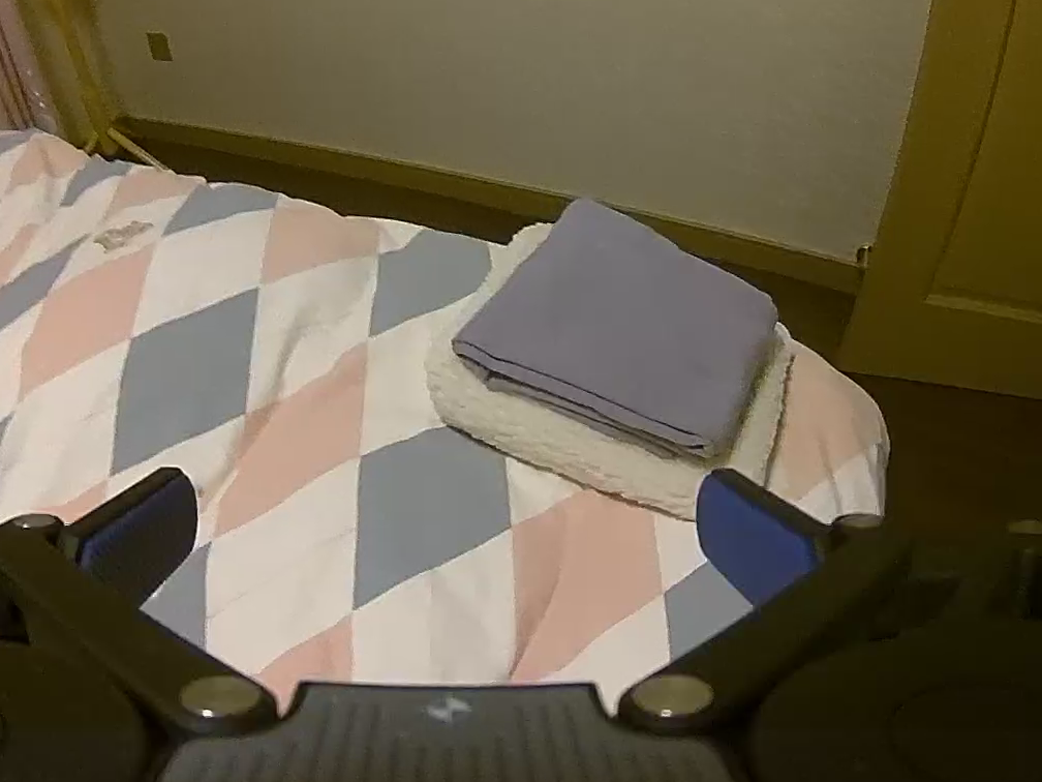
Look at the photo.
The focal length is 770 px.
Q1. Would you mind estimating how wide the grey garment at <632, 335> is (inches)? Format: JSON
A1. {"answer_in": 8.4}

